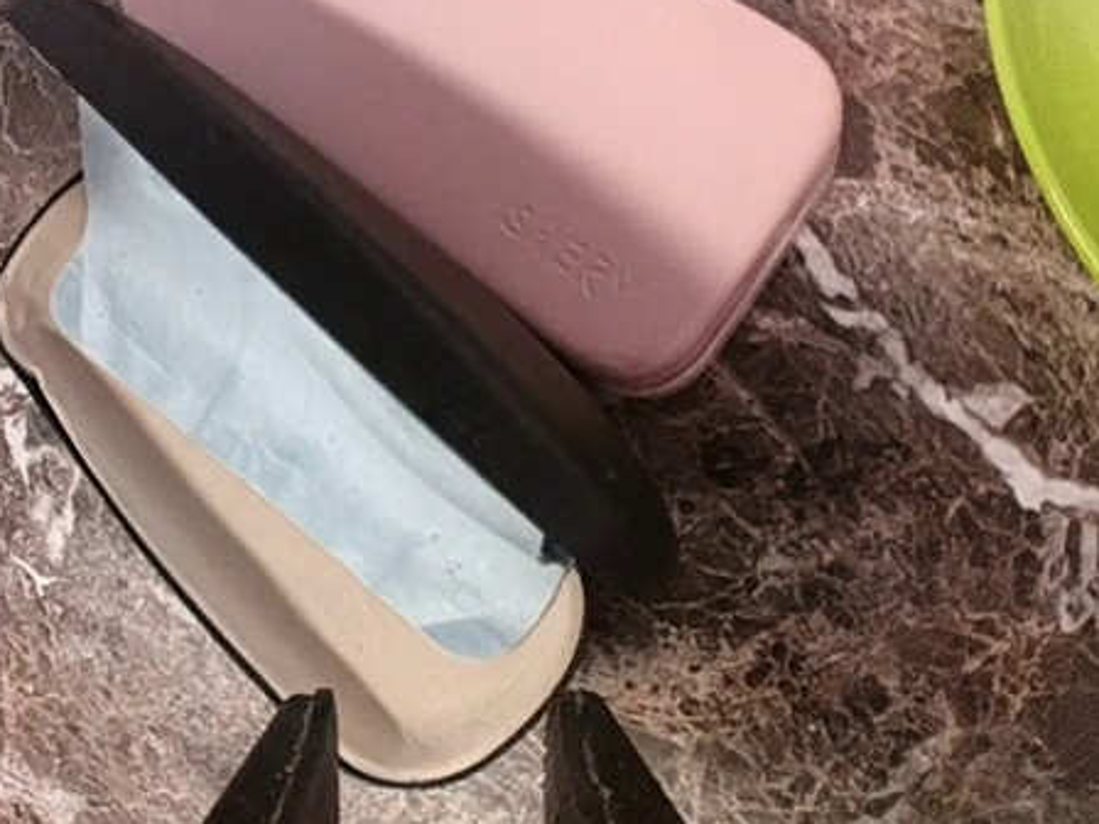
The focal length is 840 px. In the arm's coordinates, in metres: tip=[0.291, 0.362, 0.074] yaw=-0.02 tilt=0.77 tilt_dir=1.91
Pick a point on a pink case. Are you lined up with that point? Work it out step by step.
Pink case: at (589, 123)
Where the gripper would land if lowered vertically: (530, 667)
Error right in the picture ≈ 0.017 m
Error up in the picture ≈ 0.091 m
Picture right, in the arm's axes = (cos(yaw), sin(yaw)) = (cos(-0.02), sin(-0.02)) = (1.000, -0.020)
Picture up, in the arm's axes = (-sin(yaw), cos(yaw)) = (0.020, 1.000)
Move = error right × picture right + error up × picture up = 0.017 × (1.000, -0.020) + 0.091 × (0.020, 1.000) = (0.019, 0.091) m
New position = tip + move = (0.291, 0.362) + (0.019, 0.091) = (0.310, 0.453) m
Length of the move = √(0.019² + 0.091²) = 0.093 m
Lined up (within 0.02 m)? 0.093 ≥ 0.02, so no
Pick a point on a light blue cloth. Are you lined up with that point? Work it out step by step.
Light blue cloth: at (158, 300)
Where the gripper would land if lowered vertically: (530, 667)
Error right in the picture ≈ -0.081 m
Error up in the picture ≈ 0.073 m
Picture right, in the arm's axes = (cos(yaw), sin(yaw)) = (cos(-0.02), sin(-0.02)) = (1.000, -0.020)
Picture up, in the arm's axes = (-sin(yaw), cos(yaw)) = (0.020, 1.000)
Move = error right × picture right + error up × picture up = -0.081 × (1.000, -0.020) + 0.073 × (0.020, 1.000) = (-0.080, 0.075) m
New position = tip + move = (0.291, 0.362) + (-0.080, 0.075) = (0.211, 0.437) m
Length of the move = √((-0.080)² + 0.075²) = 0.110 m
Lined up (within 0.02 m)? 0.110 ≥ 0.02, so no
